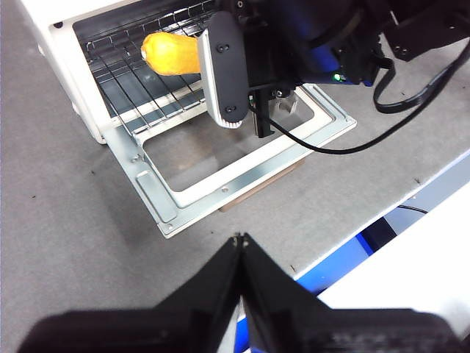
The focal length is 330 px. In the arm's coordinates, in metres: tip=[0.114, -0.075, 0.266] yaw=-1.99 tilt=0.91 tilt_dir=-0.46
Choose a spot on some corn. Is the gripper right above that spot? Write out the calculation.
Corn: pixel (169, 53)
Going straight down, the gripper lands at: (229, 338)
Gap right in the image ≈ -0.059 m
Gap up in the image ≈ 0.209 m
Image right, in the arm's axes = (cos(yaw), sin(yaw)) = (cos(-1.99), sin(-1.99)) = (-0.407, -0.913)
Image up, in the arm's axes = (-sin(yaw), cos(yaw)) = (0.913, -0.407)
Move = gap right * image right + gap up * image up = -0.059 * (-0.407, -0.913) + 0.209 * (0.913, -0.407) = (0.215, -0.031) m
Target = tip + move = (0.114, -0.075) + (0.215, -0.031) = (0.329, -0.106) m
Distance to move = sqrt(0.215^2 + (-0.031)^2) = 0.217 m
Lined up (within 0.02 m)? 0.217 >= 0.02, so no
